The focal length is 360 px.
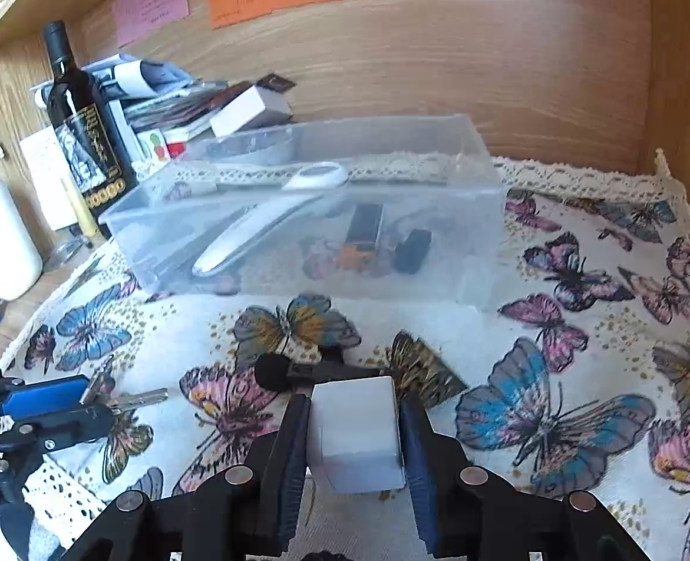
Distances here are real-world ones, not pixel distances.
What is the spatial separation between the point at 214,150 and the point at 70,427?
295 mm

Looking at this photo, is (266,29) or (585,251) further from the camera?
(266,29)

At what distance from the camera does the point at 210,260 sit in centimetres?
22.0

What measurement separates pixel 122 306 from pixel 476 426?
257 millimetres

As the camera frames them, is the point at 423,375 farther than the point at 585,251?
No

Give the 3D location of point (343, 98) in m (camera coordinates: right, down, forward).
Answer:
(-0.003, -0.219, 0.397)

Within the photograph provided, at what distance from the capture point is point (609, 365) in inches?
5.80

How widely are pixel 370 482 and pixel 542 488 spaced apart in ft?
0.228

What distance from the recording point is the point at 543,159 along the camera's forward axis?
366 millimetres

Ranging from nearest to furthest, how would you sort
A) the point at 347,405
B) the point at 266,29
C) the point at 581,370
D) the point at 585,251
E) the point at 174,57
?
the point at 347,405, the point at 581,370, the point at 585,251, the point at 266,29, the point at 174,57

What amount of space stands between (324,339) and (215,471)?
0.090 meters

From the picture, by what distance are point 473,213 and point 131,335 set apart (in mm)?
229

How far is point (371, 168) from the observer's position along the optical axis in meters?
0.357

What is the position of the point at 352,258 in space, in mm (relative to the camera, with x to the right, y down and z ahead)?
(4, -12, 200)

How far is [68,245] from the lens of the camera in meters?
0.410

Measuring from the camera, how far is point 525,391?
0.493 feet

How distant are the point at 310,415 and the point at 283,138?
0.929 feet

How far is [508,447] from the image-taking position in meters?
0.131

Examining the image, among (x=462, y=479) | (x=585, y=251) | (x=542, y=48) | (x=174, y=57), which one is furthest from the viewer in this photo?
(x=174, y=57)

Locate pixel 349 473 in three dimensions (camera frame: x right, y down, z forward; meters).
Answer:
(0.001, 0.058, 0.099)

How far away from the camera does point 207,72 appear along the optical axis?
0.412 meters

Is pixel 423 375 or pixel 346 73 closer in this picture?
pixel 423 375

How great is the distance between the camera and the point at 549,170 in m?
0.303
